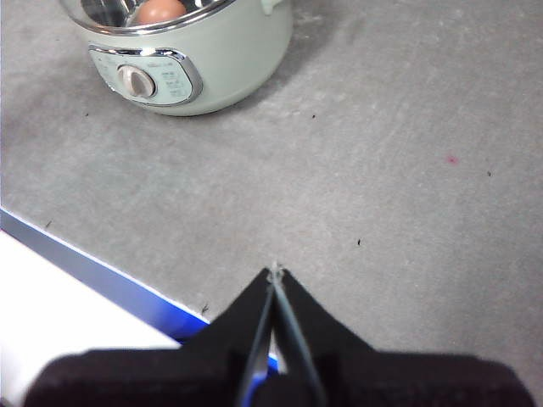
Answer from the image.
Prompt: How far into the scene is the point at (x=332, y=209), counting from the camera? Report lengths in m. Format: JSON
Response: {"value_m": 0.390}

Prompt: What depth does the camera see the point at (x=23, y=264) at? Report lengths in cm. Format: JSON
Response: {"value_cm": 41.1}

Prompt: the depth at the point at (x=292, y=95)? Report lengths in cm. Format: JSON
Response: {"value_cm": 46.5}

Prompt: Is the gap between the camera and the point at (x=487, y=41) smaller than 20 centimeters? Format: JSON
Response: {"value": false}

